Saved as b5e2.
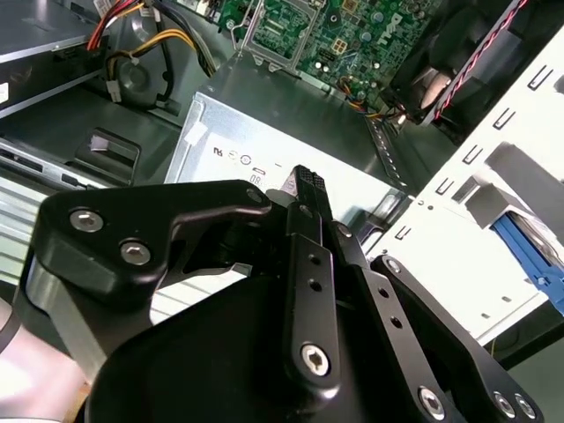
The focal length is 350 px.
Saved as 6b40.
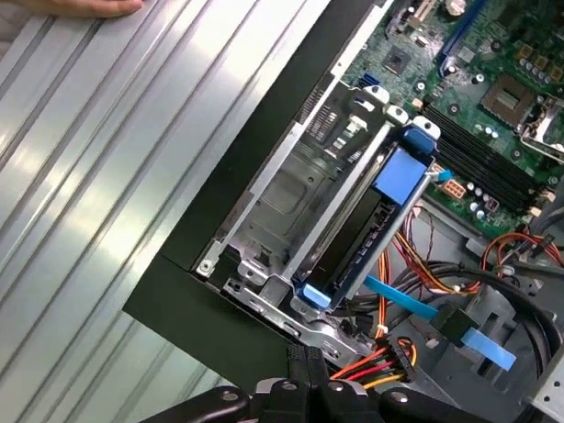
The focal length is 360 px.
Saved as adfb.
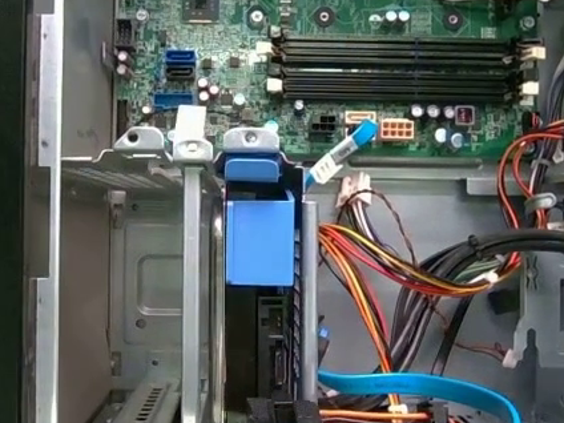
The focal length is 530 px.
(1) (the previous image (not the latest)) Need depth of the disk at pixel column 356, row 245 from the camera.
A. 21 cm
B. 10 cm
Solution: A.
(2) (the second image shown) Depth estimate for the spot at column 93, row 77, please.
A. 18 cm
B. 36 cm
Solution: B.
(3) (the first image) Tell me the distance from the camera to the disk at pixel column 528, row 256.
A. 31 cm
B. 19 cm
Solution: A.
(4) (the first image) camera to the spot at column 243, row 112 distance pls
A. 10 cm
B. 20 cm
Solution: B.
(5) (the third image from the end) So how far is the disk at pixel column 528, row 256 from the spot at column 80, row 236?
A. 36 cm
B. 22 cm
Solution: A.
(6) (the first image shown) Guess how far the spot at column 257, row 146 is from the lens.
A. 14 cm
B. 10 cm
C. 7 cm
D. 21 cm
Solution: D.
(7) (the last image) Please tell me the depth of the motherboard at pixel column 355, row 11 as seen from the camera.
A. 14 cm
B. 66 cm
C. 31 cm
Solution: C.
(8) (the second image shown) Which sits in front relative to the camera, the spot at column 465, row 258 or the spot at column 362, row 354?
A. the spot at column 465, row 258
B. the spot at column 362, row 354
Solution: B.
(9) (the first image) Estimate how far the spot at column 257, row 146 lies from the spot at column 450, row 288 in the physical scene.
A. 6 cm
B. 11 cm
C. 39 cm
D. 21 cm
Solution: C.
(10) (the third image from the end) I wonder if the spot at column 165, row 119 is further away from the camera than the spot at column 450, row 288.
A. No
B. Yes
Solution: A.
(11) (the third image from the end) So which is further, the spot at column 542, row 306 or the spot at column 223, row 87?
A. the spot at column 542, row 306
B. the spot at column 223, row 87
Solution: A.
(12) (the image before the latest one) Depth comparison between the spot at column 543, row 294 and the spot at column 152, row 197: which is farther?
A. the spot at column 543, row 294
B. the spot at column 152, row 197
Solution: B.
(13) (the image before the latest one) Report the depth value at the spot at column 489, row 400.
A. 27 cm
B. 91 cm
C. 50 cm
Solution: A.
